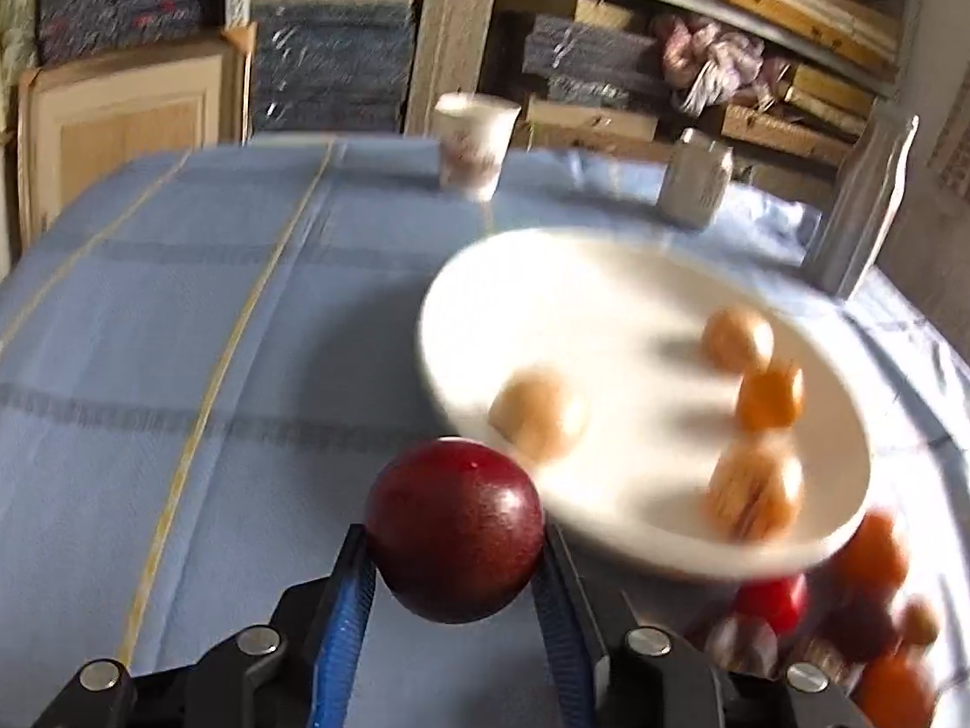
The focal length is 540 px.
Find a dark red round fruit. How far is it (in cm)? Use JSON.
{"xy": [456, 532], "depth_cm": 10.1}
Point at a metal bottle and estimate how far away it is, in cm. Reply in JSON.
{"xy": [866, 209], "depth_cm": 37.5}
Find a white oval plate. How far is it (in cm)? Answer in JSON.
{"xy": [478, 305], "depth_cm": 29.1}
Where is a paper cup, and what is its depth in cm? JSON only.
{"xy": [473, 143], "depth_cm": 42.3}
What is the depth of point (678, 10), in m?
1.03
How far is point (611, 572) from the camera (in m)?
0.20
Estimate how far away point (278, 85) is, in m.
1.08
